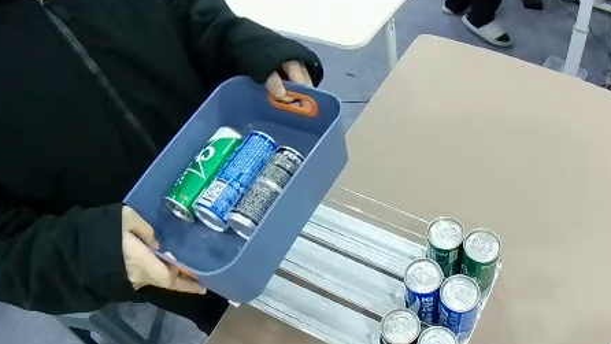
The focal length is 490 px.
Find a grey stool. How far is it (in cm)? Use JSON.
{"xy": [119, 343], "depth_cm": 146.6}
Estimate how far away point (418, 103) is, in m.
0.977
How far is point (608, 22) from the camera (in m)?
2.453
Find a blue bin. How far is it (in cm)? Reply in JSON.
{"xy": [232, 265], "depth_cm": 51.5}
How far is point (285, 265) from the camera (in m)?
0.817
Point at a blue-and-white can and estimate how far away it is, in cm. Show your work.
Position in the image: (239, 174)
Edges: (205, 224), (263, 133)
Size in pixels = √((263 − 205)² + (224 − 133)²) = 108 px
Physical size ≈ 14.1 cm
Depth = focal length × physical size ÷ size in pixels = 490 × 14.1 ÷ 108 = 64.0 cm
